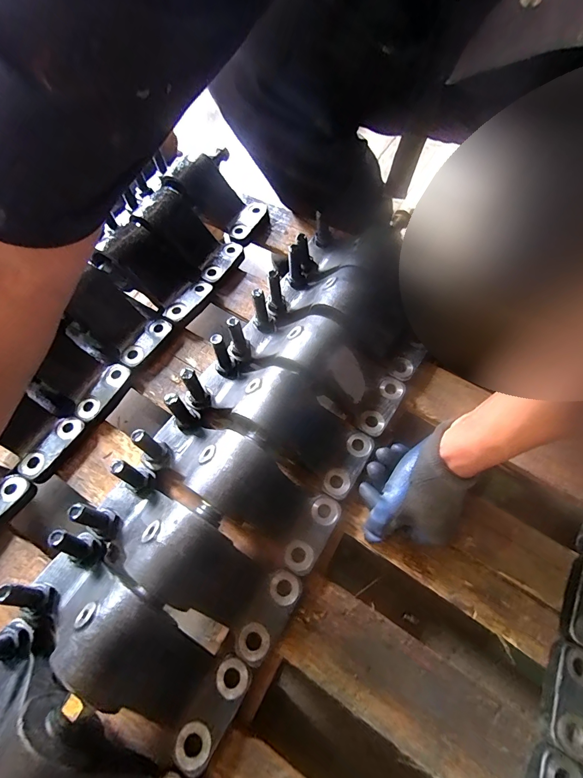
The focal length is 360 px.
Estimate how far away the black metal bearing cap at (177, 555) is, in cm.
33.8
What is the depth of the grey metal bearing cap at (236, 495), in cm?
37.1
